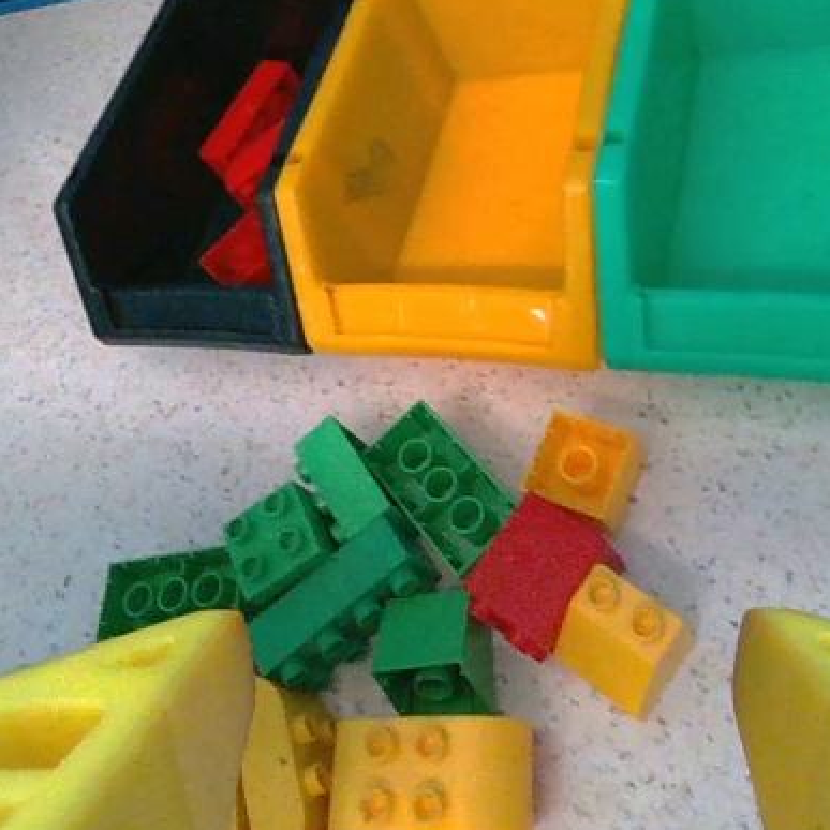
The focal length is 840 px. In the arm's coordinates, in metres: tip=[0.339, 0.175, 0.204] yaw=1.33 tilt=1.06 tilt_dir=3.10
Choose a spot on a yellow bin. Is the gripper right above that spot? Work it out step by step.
Yellow bin: at (436, 183)
Where the gripper would land: (711, 789)
Gap right in the image ≈ -0.087 m
Gap up in the image ≈ 0.255 m
Image right, in the arm's axes = (cos(yaw), sin(yaw)) = (cos(1.33), sin(1.33)) = (0.238, 0.971)
Image up, in the arm's axes = (-sin(yaw), cos(yaw)) = (-0.971, 0.238)
Move = gap right × image right + gap up × image up = -0.087 × (0.238, 0.971) + 0.255 × (-0.971, 0.238) = (-0.268, -0.024) m
Goal = tip + move = (0.339, 0.175) + (-0.268, -0.024) = (0.071, 0.151) m
Length of the move = √((-0.268)² + (-0.024)²) = 0.269 m
Lined up (within 0.02 m)? 0.269 ≥ 0.02, so no
